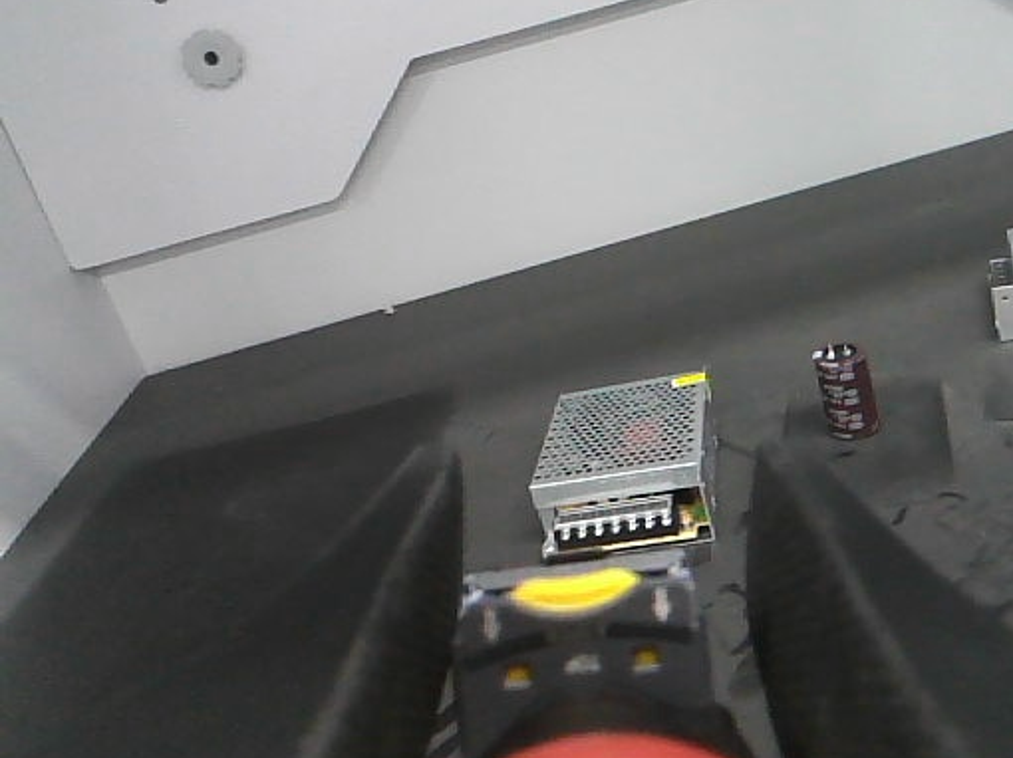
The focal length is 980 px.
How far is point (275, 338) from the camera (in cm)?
102.1
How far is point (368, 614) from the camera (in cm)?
8.0
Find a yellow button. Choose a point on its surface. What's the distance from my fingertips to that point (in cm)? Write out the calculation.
Where the fingertips would meet: at (607, 515), depth: about 12.0 cm
Yellow button: at (580, 594), depth: about 10.9 cm
Forward = object depth - fingertip depth = 10.9 - 12.0 = -1.1 cm
Right of the fingertips: about -0.3 cm
Down from the fingertips: about 0.6 cm
Straight-line distance = sqrt(forward^2 + right^2 + down^2) = sqrt((-1.1)^2 + (-0.3)^2 + 0.6^2) = 1.3 cm
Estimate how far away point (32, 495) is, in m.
0.785
